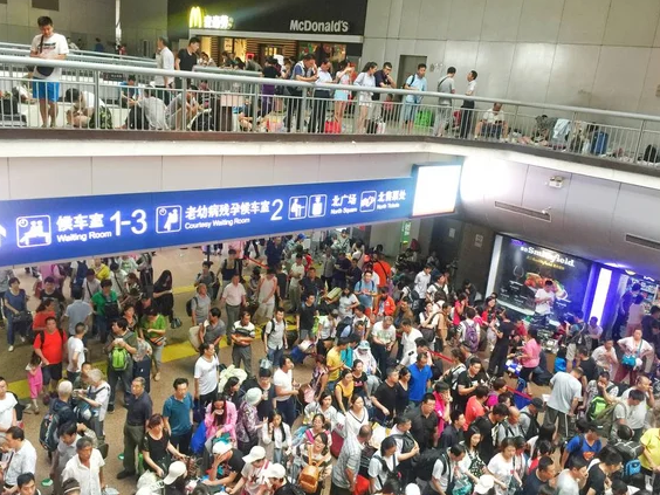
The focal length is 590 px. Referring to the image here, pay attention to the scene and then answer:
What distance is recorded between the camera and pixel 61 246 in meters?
7.41

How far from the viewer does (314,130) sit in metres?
10.3

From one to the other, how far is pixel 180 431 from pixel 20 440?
178 cm

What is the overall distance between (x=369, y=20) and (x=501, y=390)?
13.9m

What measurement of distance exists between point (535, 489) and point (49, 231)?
20.7 feet

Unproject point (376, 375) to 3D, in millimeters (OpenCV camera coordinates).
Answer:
(763, 2104, 9785)

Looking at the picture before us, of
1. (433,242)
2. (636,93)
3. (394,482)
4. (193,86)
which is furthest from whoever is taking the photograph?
(433,242)

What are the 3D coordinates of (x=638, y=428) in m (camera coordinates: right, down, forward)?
(4.30, 2.53, 8.23)

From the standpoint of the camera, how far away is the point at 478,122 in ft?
39.1

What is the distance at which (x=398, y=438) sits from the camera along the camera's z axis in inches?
263

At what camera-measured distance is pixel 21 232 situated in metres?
7.09

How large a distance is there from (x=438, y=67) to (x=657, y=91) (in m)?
5.93

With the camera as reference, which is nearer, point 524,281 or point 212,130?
point 212,130

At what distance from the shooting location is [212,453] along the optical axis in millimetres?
6635

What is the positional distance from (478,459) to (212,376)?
3.62m

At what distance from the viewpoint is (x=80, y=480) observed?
18.7ft

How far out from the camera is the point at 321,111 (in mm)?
10127

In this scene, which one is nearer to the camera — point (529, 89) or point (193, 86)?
point (193, 86)

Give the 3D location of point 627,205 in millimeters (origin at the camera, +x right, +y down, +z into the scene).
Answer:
(5297, -749, 10534)

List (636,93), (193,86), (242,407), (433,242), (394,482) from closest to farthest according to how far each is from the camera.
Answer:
(394,482), (242,407), (193,86), (636,93), (433,242)

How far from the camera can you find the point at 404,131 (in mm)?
11481

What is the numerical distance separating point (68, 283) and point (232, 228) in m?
6.98

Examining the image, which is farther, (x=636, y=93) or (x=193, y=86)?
(x=636, y=93)
